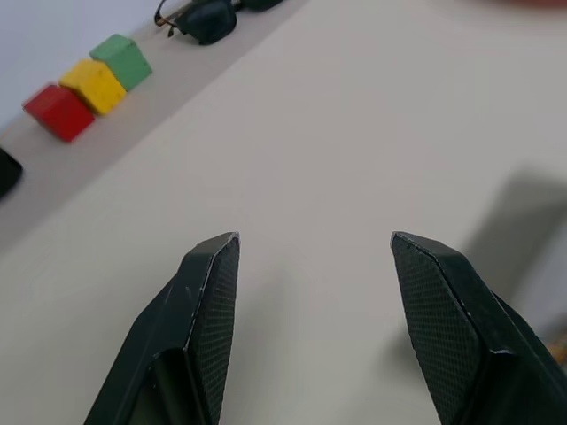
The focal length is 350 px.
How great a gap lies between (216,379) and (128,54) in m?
0.374

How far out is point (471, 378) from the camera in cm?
6.0

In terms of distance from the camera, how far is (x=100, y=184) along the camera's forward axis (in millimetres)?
294

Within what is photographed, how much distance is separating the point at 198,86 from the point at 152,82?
6.0cm

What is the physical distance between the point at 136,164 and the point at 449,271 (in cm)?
28.3

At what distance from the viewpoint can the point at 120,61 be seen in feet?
1.147

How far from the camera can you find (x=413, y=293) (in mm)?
88

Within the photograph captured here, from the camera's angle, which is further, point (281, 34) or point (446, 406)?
point (281, 34)

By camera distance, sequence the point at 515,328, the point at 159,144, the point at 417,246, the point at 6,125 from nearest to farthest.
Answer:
the point at 515,328 → the point at 417,246 → the point at 159,144 → the point at 6,125

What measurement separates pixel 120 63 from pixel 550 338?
40.7cm

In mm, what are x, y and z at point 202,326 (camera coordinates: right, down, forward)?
(-15, 21, 64)

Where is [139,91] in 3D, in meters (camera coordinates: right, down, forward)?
(-0.151, -0.130, 0.360)

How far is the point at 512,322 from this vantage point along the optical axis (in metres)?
0.061

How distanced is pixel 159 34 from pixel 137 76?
0.089 meters

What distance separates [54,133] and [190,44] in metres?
0.174

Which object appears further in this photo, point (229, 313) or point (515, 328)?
point (229, 313)

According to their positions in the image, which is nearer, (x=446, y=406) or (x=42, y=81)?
(x=446, y=406)

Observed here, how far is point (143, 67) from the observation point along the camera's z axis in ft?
1.206

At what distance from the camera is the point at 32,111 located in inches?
12.85

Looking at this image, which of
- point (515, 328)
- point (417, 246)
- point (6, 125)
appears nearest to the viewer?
point (515, 328)

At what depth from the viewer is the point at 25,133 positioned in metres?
0.370

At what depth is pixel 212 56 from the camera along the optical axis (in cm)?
36.7

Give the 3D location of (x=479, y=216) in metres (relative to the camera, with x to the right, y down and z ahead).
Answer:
(0.111, 0.001, 0.195)
